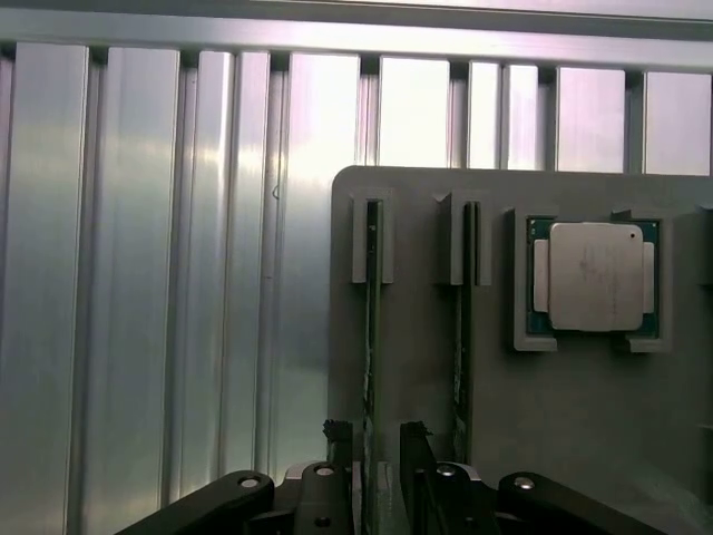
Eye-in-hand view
The square silver CPU chip at 595,278 from the grey holder at 423,212, distance in inches?
2.9 in
need distance point 27,472 to point 130,114
Answer in inches.
6.3 in
So how far away from us is the square silver CPU chip at 595,278 in this picture in inches?
6.8 in
Please verify whether the lens is less than 20 in from the grey holder at 423,212. Reply YES or NO.
YES
